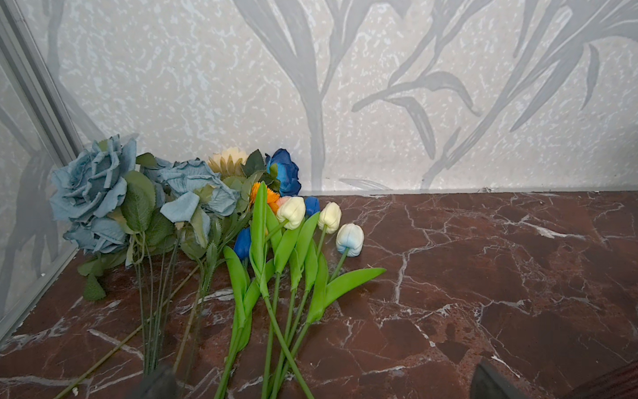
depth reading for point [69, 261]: 399 mm
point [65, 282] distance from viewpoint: 366 mm
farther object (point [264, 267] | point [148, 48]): Point [148, 48]
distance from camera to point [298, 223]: 398 mm
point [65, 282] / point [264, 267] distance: 252 mm
